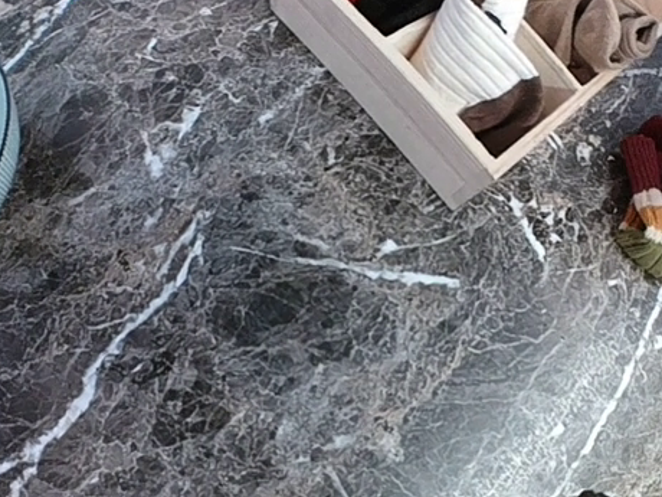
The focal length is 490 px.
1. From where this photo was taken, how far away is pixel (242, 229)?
Around 24 centimetres.
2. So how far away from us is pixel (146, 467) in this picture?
Its depth is about 21 centimetres.
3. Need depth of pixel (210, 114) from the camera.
25 centimetres or so.
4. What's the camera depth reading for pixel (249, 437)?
It's roughly 22 centimetres from the lens.
